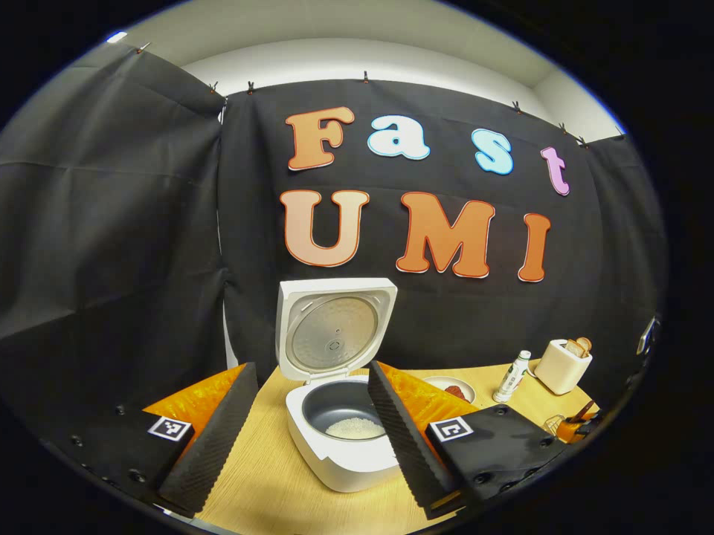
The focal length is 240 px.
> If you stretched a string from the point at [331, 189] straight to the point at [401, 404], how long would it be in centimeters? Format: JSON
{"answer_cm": 82.1}
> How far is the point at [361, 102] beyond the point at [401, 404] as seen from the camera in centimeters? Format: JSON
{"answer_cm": 65.7}
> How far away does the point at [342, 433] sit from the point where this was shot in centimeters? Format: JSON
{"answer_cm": 38.2}
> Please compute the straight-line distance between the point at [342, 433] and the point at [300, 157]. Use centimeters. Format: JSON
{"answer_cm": 98.2}
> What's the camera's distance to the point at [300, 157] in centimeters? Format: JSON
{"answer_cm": 79.9}
